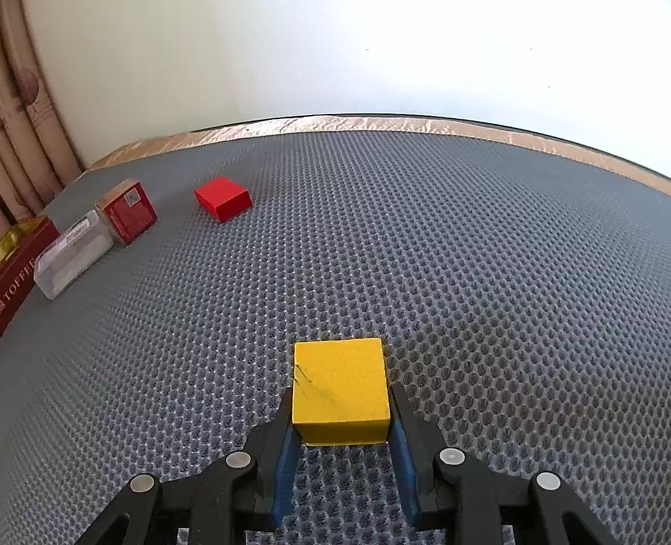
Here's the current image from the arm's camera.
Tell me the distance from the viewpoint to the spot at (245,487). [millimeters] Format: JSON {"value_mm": 65}
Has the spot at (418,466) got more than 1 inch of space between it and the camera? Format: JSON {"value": true}
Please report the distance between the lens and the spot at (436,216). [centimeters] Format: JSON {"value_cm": 22.0}
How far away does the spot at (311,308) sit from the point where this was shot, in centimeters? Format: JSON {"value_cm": 17.6}
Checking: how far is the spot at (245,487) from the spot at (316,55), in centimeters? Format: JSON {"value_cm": 49.0}
